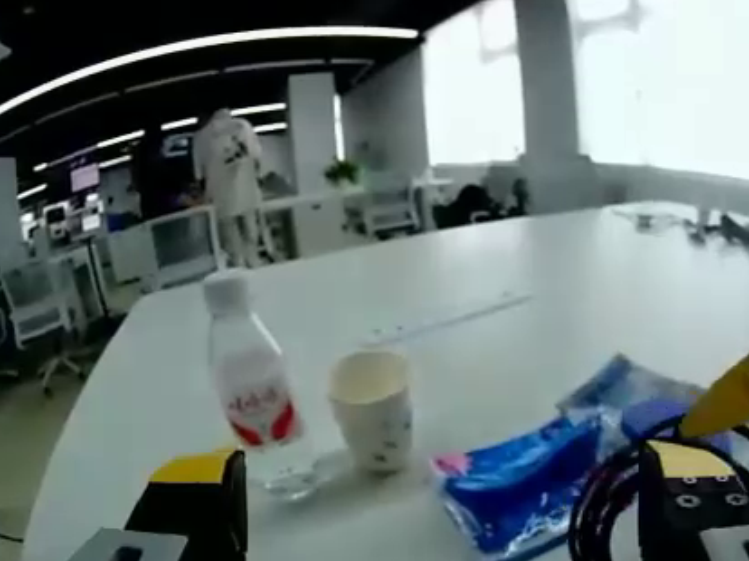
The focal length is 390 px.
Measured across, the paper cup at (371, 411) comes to 0.060 meters.
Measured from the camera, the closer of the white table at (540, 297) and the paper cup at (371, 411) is the paper cup.
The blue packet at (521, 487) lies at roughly 0.232 meters from the camera.
